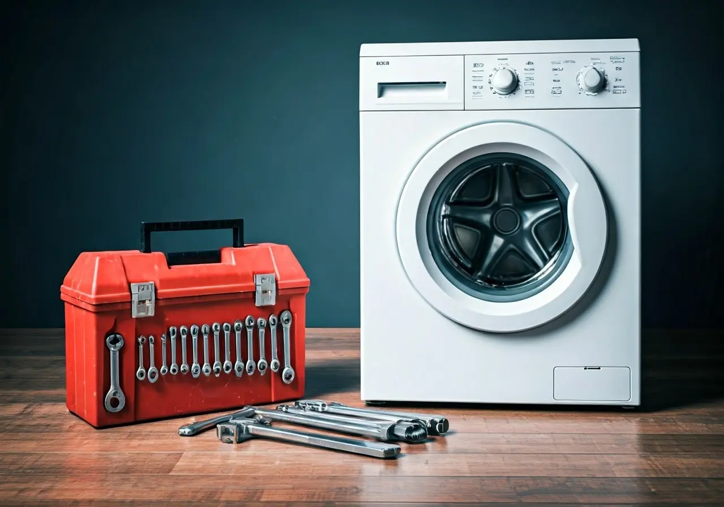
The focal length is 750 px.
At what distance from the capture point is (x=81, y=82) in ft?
10.3

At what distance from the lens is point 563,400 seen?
6.21ft

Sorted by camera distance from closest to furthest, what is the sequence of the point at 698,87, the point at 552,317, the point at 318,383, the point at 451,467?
the point at 451,467 → the point at 552,317 → the point at 318,383 → the point at 698,87

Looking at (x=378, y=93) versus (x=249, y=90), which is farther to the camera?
(x=249, y=90)

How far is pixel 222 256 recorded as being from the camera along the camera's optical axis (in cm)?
199

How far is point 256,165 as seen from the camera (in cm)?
316

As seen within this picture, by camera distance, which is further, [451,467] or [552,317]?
[552,317]

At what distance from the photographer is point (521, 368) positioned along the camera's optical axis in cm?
190

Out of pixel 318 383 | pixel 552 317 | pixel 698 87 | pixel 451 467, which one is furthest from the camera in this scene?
pixel 698 87

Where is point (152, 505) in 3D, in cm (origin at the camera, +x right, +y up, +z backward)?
(-37, -44, -132)

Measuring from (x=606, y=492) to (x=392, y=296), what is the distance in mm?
735

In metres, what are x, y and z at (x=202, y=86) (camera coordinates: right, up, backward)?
(-0.67, 0.70, -3.15)

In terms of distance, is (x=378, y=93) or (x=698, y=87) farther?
(x=698, y=87)

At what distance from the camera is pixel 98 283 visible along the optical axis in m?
1.73

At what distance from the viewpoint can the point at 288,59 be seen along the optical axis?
10.3 feet

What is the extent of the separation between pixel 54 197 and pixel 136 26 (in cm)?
79

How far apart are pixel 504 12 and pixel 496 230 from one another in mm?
1477

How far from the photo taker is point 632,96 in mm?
1861

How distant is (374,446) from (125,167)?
6.63 feet

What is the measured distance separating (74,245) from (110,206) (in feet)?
0.74

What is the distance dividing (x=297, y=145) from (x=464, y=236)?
1.35 m

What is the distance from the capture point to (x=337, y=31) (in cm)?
313

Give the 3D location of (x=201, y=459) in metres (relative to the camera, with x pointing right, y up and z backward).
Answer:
(-0.33, -0.43, -1.56)
